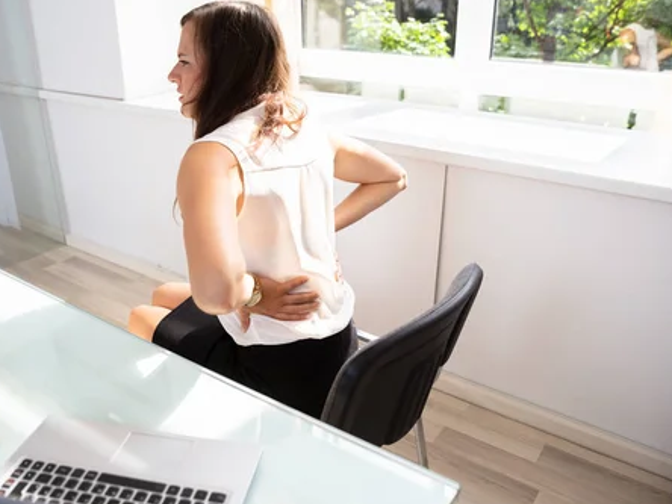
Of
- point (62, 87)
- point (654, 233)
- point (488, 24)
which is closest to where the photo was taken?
point (654, 233)

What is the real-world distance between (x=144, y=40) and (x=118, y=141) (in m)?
0.42

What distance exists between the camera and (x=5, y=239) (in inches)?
118

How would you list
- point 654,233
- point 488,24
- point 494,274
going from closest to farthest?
point 654,233, point 494,274, point 488,24

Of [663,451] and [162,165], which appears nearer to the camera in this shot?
[663,451]

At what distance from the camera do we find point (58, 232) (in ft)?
10.0

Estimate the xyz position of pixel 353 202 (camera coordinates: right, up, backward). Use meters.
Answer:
(0.04, 0.12, -1.51)

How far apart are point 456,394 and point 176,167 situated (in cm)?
133

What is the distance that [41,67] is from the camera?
2.73 metres

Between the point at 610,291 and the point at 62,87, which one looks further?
the point at 62,87

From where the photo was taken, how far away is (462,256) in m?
1.86

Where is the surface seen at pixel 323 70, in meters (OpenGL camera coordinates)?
(-0.06, 0.76, -2.69)

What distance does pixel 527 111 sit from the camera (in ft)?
7.35

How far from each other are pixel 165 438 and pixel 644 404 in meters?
1.35

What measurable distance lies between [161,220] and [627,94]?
1758 mm

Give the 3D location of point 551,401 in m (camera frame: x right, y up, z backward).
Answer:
(0.61, -0.42, -1.85)

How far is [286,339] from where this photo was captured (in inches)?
47.3

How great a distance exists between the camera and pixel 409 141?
1.83 metres

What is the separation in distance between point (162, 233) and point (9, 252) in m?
0.89

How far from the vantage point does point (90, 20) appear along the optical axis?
8.04 ft

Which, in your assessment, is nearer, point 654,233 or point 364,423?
point 364,423

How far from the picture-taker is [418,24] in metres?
2.41

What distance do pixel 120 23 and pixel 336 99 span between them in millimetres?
871
